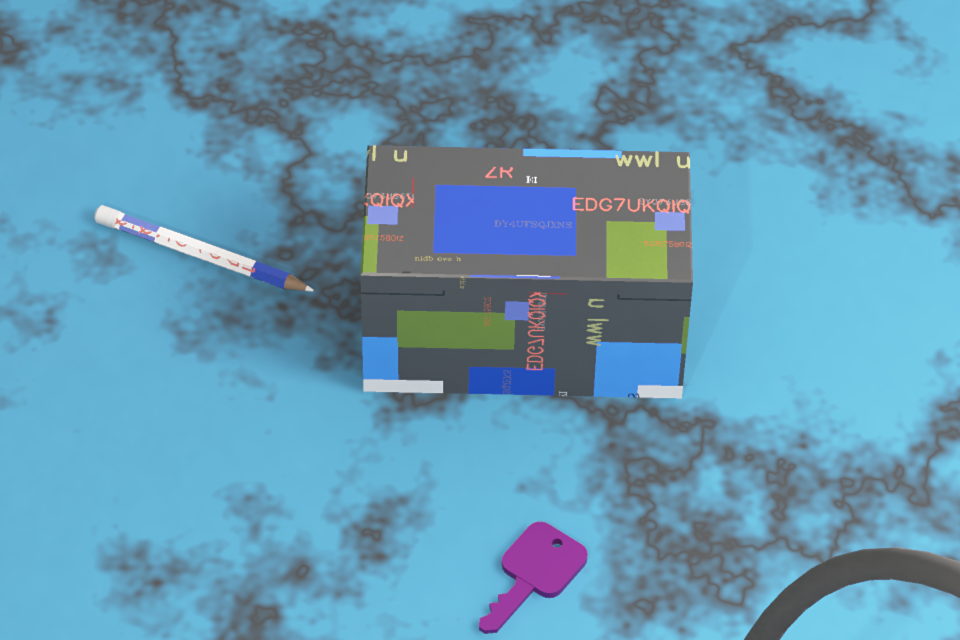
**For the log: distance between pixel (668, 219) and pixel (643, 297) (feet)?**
roughly 0.1 ft

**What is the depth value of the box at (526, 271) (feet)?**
roughly 3.9 ft

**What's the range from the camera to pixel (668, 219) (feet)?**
roughly 4.0 ft

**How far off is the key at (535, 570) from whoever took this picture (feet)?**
roughly 4.0 ft

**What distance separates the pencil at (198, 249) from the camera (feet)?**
roughly 4.2 ft

